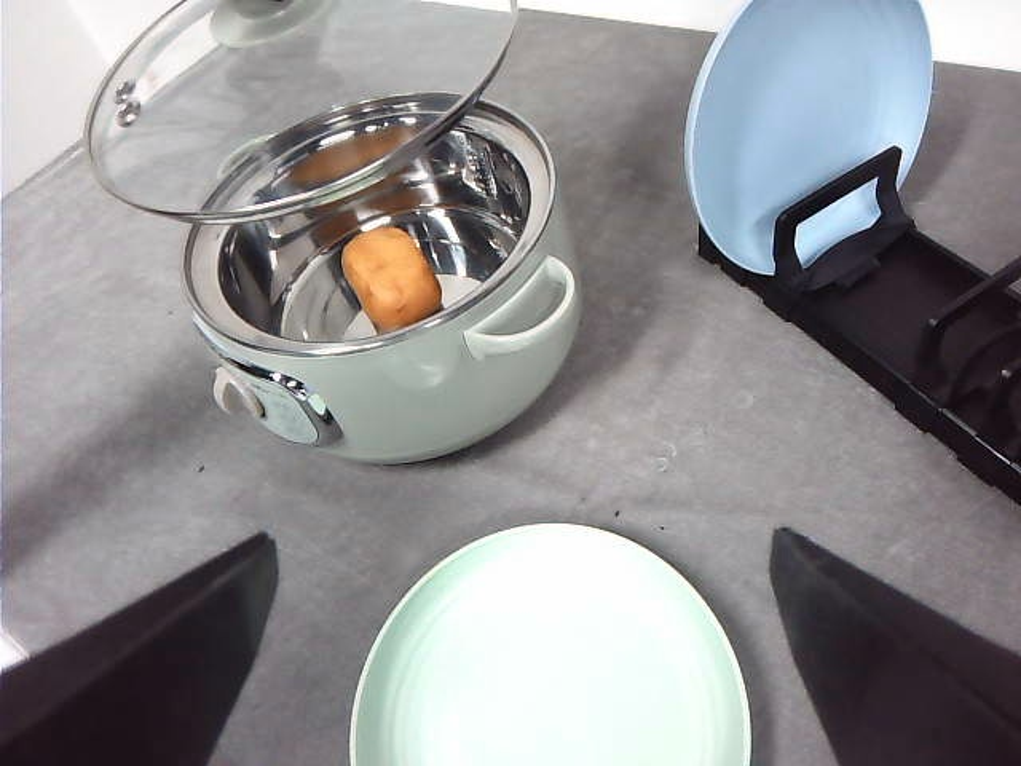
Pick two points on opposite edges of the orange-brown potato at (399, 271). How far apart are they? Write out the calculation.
Physical size ≈ 5.1 cm
Edge pixels: (358, 294), (425, 258)
Apparent size = √((425 − 358)² + (294 − 258)²) = 76 px
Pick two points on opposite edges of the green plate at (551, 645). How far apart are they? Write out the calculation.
Physical size ≈ 18.8 cm
Edge pixels: (375, 644), (728, 644)
Apparent size = 728 − 375 = 353 px
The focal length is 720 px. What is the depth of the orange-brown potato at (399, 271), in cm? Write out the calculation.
Depth = focal length × physical size ÷ apparent size = 720 × 5.1 ÷ 76 = 48.3 cm
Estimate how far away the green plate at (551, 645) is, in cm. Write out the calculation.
Depth = focal length × physical size ÷ apparent size = 720 × 18.8 ÷ 353 = 38.3 cm
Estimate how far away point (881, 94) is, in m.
0.503
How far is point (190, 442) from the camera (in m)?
0.541
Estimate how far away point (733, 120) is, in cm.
46.3
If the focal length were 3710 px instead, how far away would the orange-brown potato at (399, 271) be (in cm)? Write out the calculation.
Depth = focal length × physical size ÷ apparent size = 3710 × 5.1 ÷ 76 = 249.0 cm
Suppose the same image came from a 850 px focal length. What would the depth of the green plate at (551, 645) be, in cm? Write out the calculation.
Depth = focal length × physical size ÷ apparent size = 850 × 18.8 ÷ 353 = 45.3 cm
